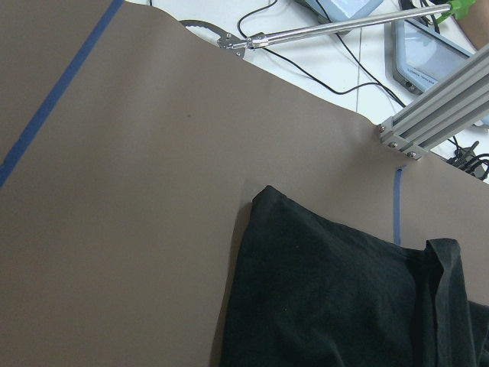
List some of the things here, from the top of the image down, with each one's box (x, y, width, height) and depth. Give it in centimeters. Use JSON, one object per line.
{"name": "metal rod", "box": [232, 4, 220, 45], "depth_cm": 58.8}
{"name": "black folded cloth", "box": [221, 186, 268, 181], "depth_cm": 34.6}

